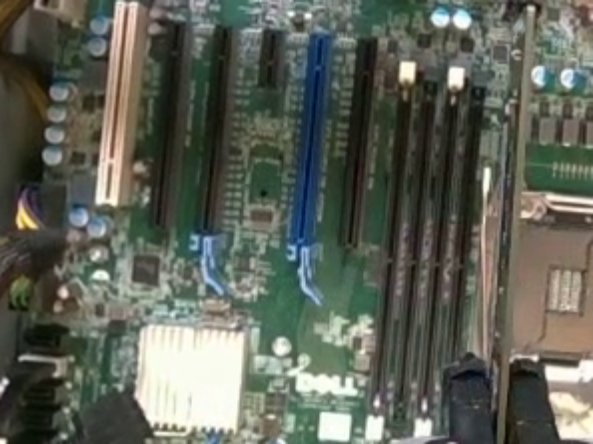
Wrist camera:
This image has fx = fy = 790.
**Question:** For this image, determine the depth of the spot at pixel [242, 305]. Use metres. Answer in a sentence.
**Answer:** In camera coordinates, the spot at pixel [242, 305] has a depth of 0.35 m.

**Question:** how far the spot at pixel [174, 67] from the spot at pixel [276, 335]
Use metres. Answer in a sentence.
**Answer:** Measured point to point, the spot at pixel [174, 67] and the spot at pixel [276, 335] are 0.12 m apart.

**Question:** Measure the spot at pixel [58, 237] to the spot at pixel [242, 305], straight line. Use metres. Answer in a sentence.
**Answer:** The spot at pixel [58, 237] and the spot at pixel [242, 305] are 0.09 m apart.

